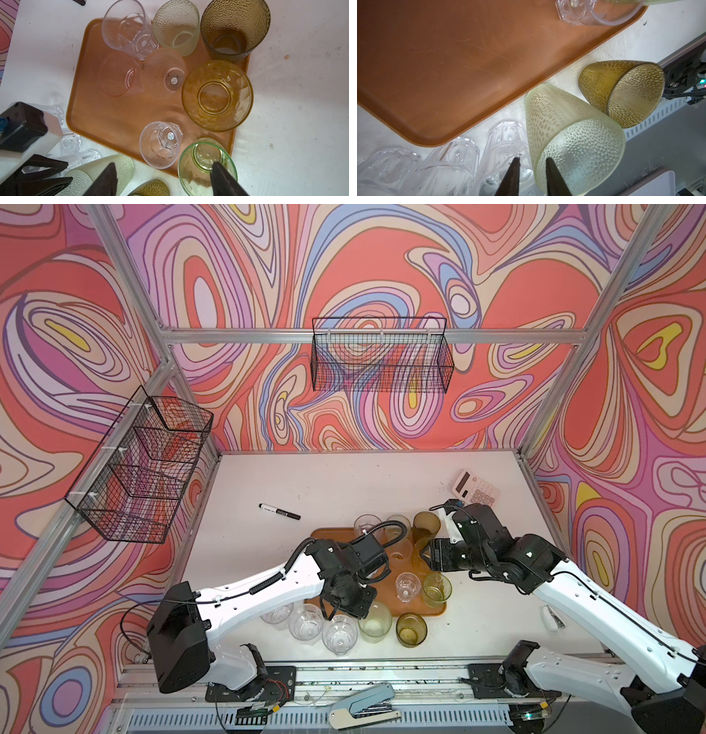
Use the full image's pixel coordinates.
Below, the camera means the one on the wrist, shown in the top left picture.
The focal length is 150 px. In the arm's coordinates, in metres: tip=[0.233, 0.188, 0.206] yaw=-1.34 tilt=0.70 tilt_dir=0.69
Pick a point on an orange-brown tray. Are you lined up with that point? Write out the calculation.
Orange-brown tray: at (96, 110)
Where the gripper would land, going straight down: (196, 130)
Gap right in the image ~ -0.233 m
Gap up in the image ~ 0.036 m
Image right, in the arm's axes = (cos(yaw), sin(yaw)) = (cos(-1.34), sin(-1.34)) = (0.229, -0.973)
Image up, in the arm's axes = (-sin(yaw), cos(yaw)) = (0.973, 0.229)
Move = gap right * image right + gap up * image up = -0.233 * (0.229, -0.973) + 0.036 * (0.973, 0.229) = (-0.018, 0.235) m
Goal = tip + move = (0.233, 0.188) + (-0.018, 0.235) = (0.215, 0.423) m
Length of the move = sqrt((-0.018)**2 + 0.235**2) = 0.236 m
Lined up (within 0.02 m)? 0.236 >= 0.02, so no
